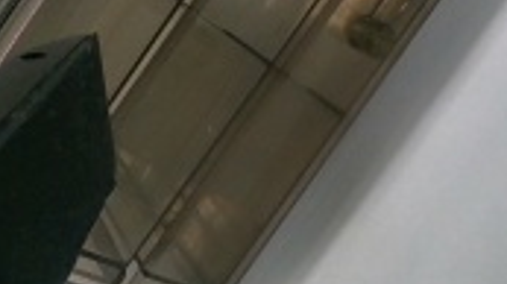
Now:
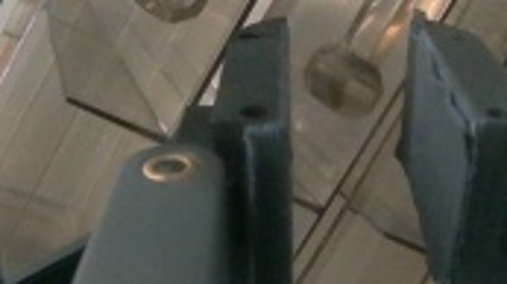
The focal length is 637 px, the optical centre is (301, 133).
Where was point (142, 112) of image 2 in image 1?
out of view
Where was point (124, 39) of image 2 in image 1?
out of view
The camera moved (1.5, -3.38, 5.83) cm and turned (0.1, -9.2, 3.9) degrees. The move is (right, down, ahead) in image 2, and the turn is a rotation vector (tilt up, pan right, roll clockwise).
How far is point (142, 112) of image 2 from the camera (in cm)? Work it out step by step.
Same point in image 1: out of view, so can't triangulate
Depth by eye ≈ 10.0 cm
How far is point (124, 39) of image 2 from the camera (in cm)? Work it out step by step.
Same point in image 1: out of view, so can't triangulate
Depth by eye ≈ 9.4 cm
